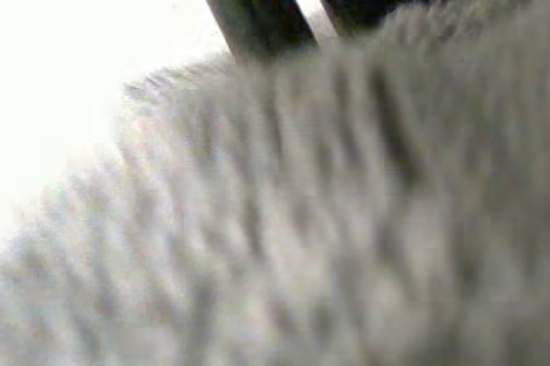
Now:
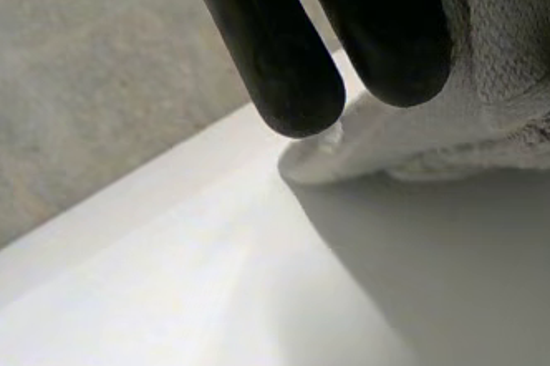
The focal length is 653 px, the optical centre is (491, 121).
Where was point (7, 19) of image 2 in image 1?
out of view
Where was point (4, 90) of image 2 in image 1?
out of view
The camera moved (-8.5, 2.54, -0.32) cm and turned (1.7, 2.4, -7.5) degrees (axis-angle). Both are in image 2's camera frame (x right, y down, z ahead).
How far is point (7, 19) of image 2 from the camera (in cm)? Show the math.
Same point in image 1: out of view, so can't triangulate
Estimated depth ~ 49.7 cm
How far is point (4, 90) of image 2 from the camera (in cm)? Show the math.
Same point in image 1: out of view, so can't triangulate
Estimated depth ~ 50.7 cm
